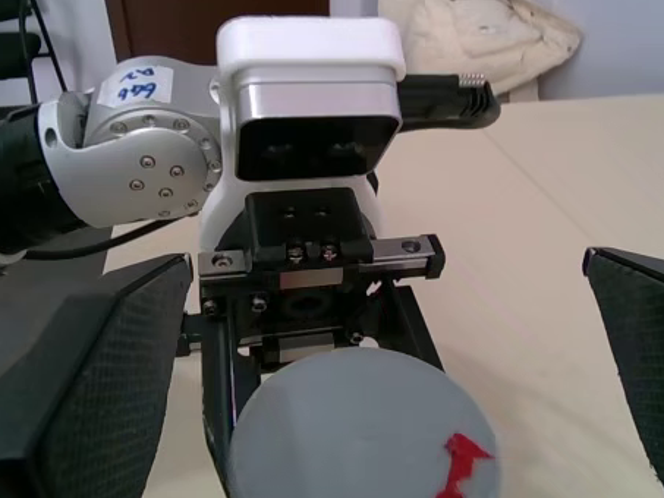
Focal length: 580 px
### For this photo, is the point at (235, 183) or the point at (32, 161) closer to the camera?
the point at (235, 183)

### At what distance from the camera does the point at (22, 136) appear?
0.228 meters

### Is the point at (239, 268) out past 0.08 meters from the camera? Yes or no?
yes

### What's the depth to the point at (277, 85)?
0.136 meters

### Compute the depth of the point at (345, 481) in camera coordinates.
0.096 meters

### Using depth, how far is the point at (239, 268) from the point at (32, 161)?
0.113 meters

